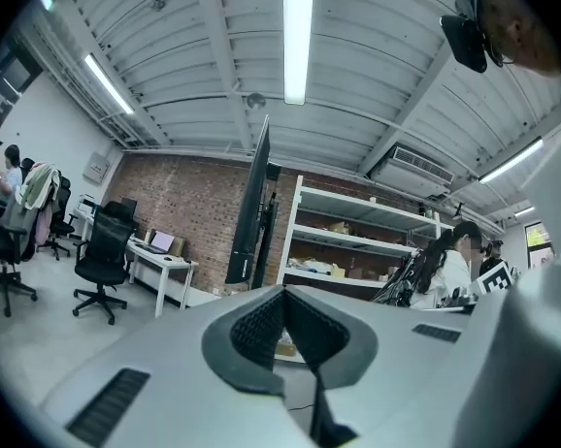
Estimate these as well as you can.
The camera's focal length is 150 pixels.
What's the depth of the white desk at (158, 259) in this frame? Its depth is about 1326 mm.
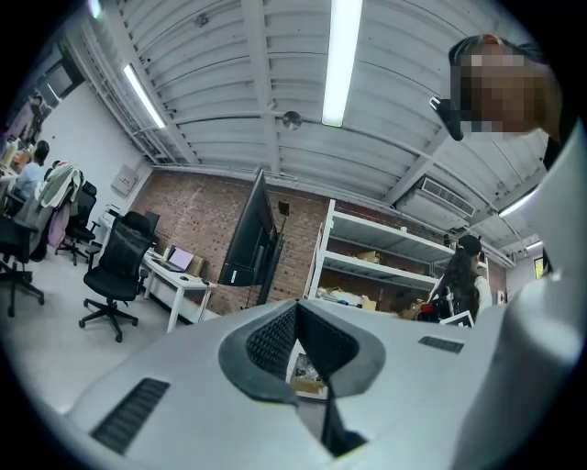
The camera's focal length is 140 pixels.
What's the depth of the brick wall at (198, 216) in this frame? Its depth is about 2096 mm.
